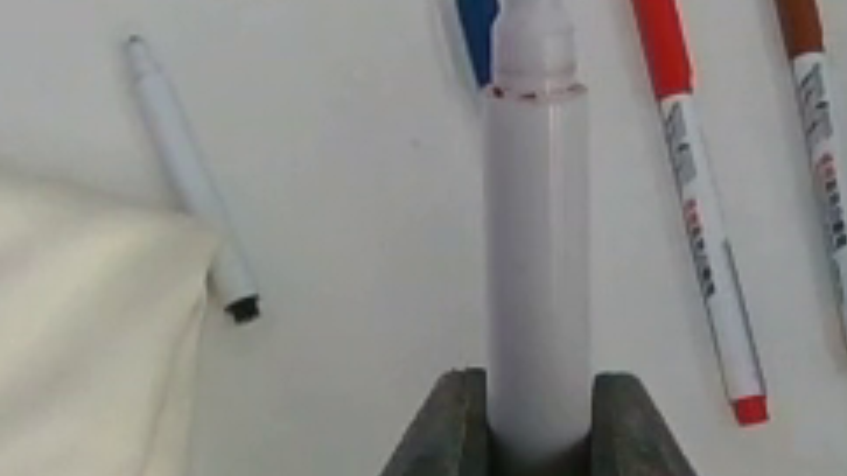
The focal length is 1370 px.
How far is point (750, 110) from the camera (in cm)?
42.4
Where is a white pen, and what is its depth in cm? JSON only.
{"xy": [537, 176], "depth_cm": 10.9}
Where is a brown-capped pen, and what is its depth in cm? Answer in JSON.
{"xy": [817, 141], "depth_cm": 42.0}
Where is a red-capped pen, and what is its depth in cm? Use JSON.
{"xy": [691, 194], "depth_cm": 40.1}
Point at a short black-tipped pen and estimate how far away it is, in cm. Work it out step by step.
Position in the image: (187, 176)
Opposite edges: (129, 37), (251, 320)
Size in the image = √((251 - 129)² + (320 - 37)²) = 308 px
True size ≈ 8.5 cm
Distance from the camera = focal length × true size / size in the image = 1370 × 8.5 / 308 = 37.8 cm
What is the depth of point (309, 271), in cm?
36.9
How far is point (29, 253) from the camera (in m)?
0.335
